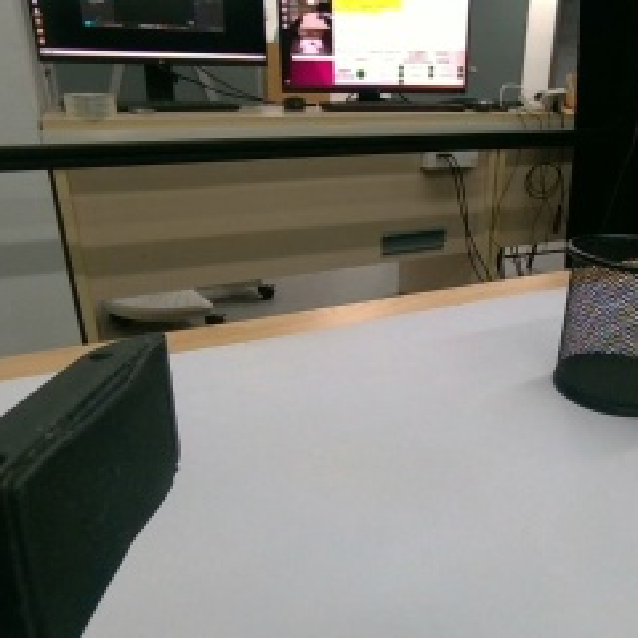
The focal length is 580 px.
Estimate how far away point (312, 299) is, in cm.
228.5
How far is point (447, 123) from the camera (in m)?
1.56
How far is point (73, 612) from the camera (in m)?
0.06
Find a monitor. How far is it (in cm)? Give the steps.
Location: (365, 46)
Edge pixels: (280, 50), (466, 50)
Apparent size = 466 - 280 = 186 px
True size ≈ 59.7 cm
Distance = focal length * true size / apparent size = 580 * 59.7 / 186 = 186.2 cm
